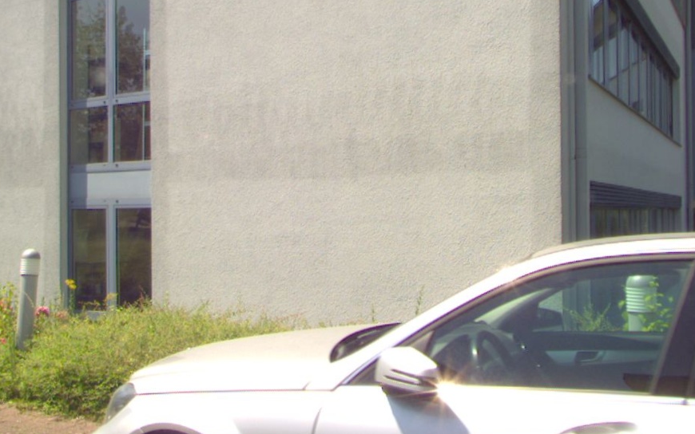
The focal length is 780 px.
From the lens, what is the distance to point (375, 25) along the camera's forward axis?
9521 mm

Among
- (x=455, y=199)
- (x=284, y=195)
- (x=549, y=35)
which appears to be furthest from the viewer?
(x=284, y=195)

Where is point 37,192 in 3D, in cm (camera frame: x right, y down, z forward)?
(-501, -38, 1229)

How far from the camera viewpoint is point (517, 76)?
8790mm

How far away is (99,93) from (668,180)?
12.1 meters

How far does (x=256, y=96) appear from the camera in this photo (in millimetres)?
10342

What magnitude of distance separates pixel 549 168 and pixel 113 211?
6.53m

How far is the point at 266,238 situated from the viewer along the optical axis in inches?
405

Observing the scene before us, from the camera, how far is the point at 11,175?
12.5 meters

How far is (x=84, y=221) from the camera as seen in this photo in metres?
12.5

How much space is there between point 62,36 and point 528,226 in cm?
780

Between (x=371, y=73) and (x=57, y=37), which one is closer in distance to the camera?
(x=371, y=73)

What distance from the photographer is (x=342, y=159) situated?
9.78m

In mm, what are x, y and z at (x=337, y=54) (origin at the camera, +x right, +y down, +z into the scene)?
(-139, -1953, 9796)

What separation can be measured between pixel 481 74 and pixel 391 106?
1.14m

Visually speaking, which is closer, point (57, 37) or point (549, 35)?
point (549, 35)

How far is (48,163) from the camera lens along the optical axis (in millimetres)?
12152

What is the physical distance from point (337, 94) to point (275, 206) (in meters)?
1.63

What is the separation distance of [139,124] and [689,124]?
15618mm

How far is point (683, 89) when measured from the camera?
69.7 feet

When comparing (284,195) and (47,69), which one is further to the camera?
(47,69)

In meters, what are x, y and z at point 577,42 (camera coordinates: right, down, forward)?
(2.52, -1.85, 8.86)

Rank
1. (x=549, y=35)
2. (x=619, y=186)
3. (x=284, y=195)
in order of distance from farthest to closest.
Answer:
(x=619, y=186) → (x=284, y=195) → (x=549, y=35)
